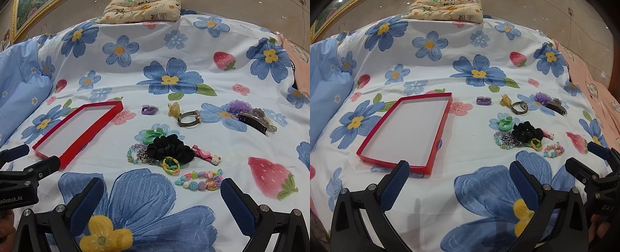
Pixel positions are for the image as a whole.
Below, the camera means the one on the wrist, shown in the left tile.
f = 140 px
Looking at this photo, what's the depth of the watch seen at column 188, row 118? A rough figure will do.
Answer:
Measured from the camera, the watch seen at column 188, row 118 is 35 cm away.
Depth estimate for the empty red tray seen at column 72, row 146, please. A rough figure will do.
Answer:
Seen from the camera, the empty red tray seen at column 72, row 146 lies at a depth of 28 cm.
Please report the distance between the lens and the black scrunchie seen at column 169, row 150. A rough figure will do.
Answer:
The distance between the lens and the black scrunchie seen at column 169, row 150 is 24 cm.
